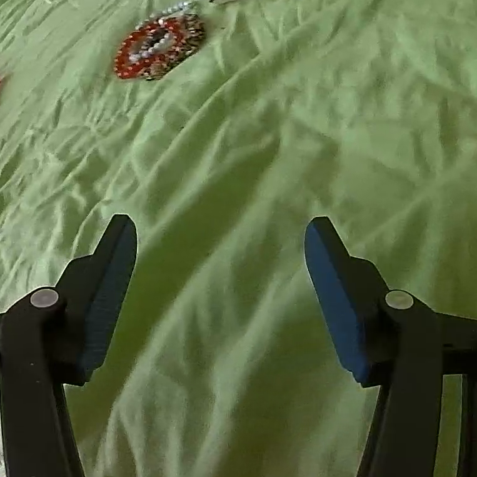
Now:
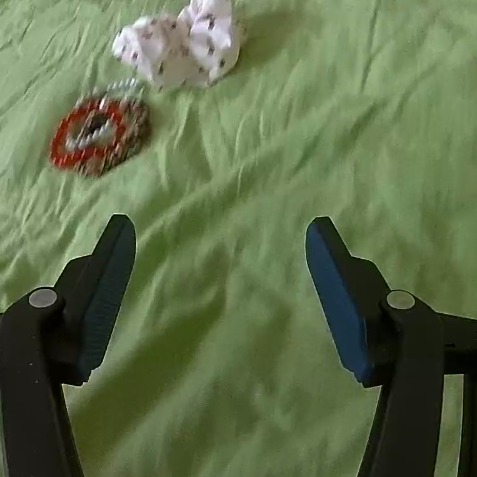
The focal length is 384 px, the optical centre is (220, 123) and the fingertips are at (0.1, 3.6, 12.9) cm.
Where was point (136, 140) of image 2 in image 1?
[194, 41]
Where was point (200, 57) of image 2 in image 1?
out of view
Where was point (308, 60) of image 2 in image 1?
out of view
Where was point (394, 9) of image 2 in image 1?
out of view
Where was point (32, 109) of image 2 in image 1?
[95, 41]
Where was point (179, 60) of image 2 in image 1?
out of view
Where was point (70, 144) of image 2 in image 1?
[134, 57]
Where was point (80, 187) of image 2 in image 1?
[145, 89]
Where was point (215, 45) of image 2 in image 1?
out of view
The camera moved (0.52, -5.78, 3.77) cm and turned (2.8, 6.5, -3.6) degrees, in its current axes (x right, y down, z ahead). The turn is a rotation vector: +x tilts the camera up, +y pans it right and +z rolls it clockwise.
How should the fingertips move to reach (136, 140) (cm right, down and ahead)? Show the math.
In image 1: (194, 41)
Lens distortion: small
Corrected for the turn = (194, 41) rotated by (-2.8, -6.5, 3.6) degrees = (155, 57)
Shift in y = 57 − 140 = -83 px
Pixels from centre = 57 − 123 = -66 px
Depth = (focal length × move down − pixels from centre × move ahead) / shift = (384 × (-5.78) − (-66) × 3.77) / (-83) = (-2219.52 − (-248.82)) / (-83) = -1970.7 / (-83) = 23.7 cm
Right of the camera = (x − centre x) × depth / focal length = (136 − 220) × 23.7 / 384 = -5.2 cm
Down from the camera = (y − centre y) × depth / focal length = (140 − 123) × 23.7 / 384 = 1.0 cm
Offset = (right, down, depth) − fingertips = (-5.2, 1.0, 23.7) − (0.1, 3.6, 12.9) = (-5.3, -2.6, 10.8) cm
Would the fingertips close on that exact spot? no
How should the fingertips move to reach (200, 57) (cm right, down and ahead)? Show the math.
In image 1: out of view, so can't triangulate
Estimated depth ≈ 23.3 cm
Right of the camera = (x − centre x) × depth / focal length = (200 − 220) × 23.3 / 384 = -1.2 cm
Down from the camera = (y − centre y) × depth / focal length = (57 − 123) × 23.3 / 384 = -4.0 cm
Offset = (right, down, depth) − fingertips = (-1.2, -4.0, 23.3) − (0.1, 3.6, 12.9) = (-1.3, -7.6, 10.4) cm
Would the fingertips close on that exact spot? no
